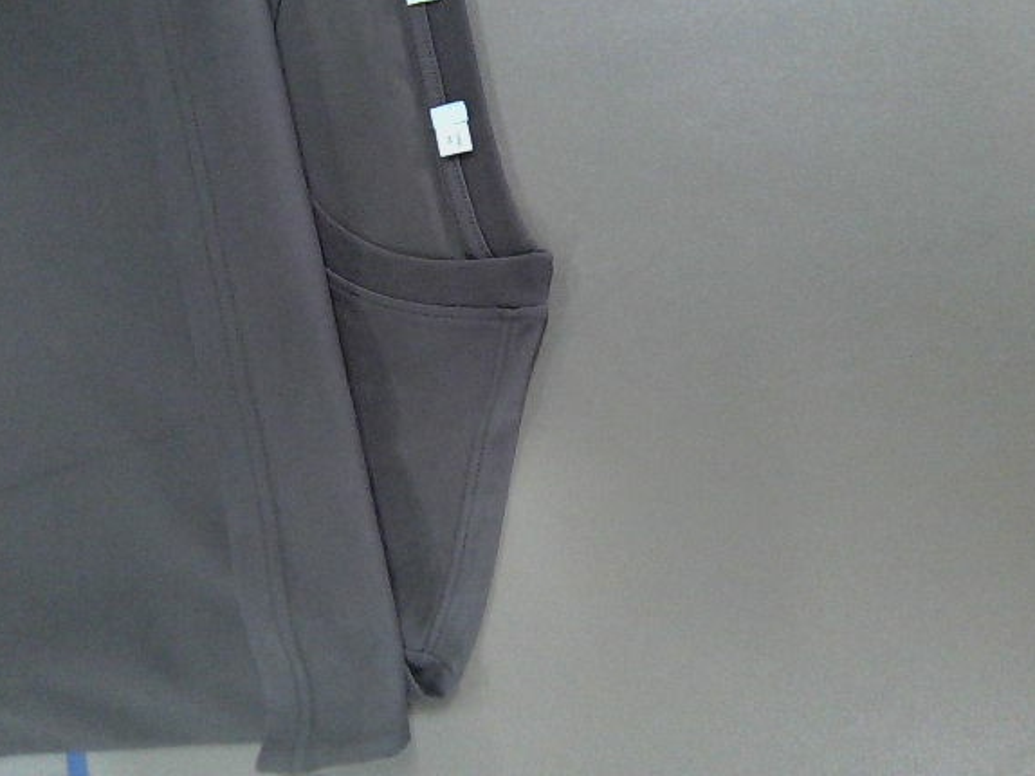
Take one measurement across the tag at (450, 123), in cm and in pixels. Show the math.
Real span ~ 1.9 cm
Opposite edges: (446, 103), (457, 154)
Span in pixels = sqrt((457 - 446)**2 + (154 - 103)**2) = 52 px
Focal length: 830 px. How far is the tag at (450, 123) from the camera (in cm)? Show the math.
Distance from the camera = focal length * real span / span in pixels = 830 * 1.9 / 52 = 30.3 cm
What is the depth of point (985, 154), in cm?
26.3
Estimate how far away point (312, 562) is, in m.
0.31
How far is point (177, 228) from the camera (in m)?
0.32
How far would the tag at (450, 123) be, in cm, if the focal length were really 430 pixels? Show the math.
Distance from the camera = focal length * real span / span in pixels = 430 * 1.9 / 52 = 15.7 cm
